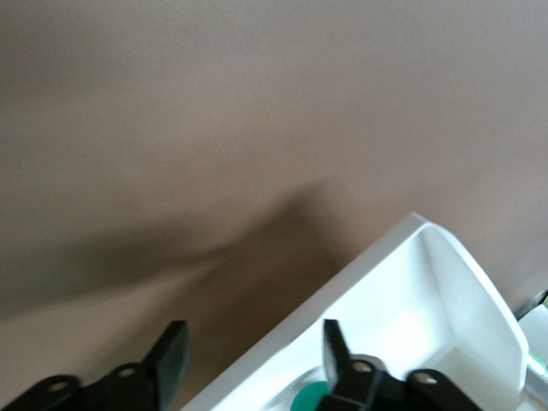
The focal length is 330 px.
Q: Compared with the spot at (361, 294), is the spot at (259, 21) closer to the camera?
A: yes
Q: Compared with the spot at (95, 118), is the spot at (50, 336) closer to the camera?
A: no
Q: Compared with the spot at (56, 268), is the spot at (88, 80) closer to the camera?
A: yes
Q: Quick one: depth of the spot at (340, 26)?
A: around 7 inches
